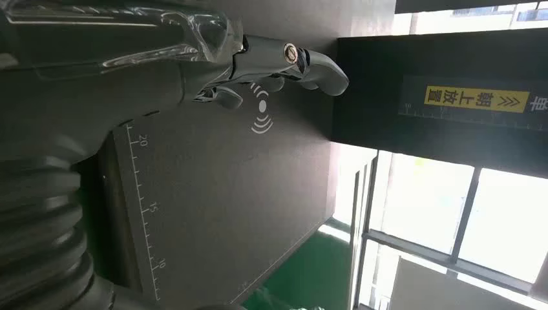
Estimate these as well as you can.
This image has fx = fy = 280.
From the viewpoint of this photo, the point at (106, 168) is 158 mm away.
